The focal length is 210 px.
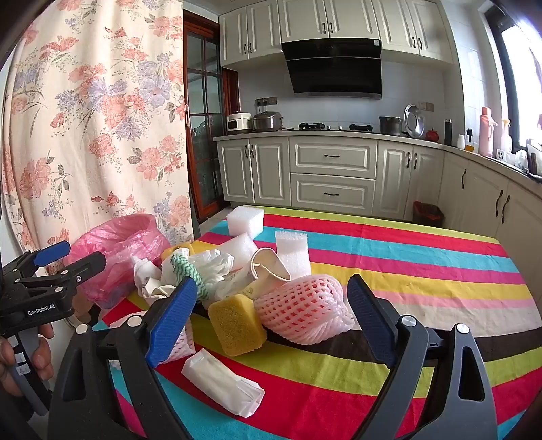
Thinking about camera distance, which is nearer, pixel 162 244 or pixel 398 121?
pixel 162 244

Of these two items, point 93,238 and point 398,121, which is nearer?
point 93,238

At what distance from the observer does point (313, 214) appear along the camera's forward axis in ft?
1.80

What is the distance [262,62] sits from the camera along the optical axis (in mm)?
1728

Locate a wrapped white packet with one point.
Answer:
(224, 386)

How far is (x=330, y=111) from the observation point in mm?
1871

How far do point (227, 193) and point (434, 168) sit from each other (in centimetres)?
200.6

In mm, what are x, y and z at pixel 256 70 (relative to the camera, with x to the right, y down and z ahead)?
(-180, -1783, 1960)

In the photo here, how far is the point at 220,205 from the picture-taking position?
7.615 ft

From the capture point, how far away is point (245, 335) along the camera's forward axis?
20.3 cm

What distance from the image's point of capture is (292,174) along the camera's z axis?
1.80 metres

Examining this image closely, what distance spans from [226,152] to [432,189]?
6.301 ft

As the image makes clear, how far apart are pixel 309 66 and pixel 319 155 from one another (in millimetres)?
929

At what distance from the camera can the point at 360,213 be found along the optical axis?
168.7 cm

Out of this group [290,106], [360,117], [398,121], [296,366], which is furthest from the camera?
[290,106]

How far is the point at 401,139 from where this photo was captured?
1.27 m

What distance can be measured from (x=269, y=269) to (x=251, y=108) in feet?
7.95

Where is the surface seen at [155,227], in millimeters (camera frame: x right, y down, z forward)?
(-230, 8, 369)
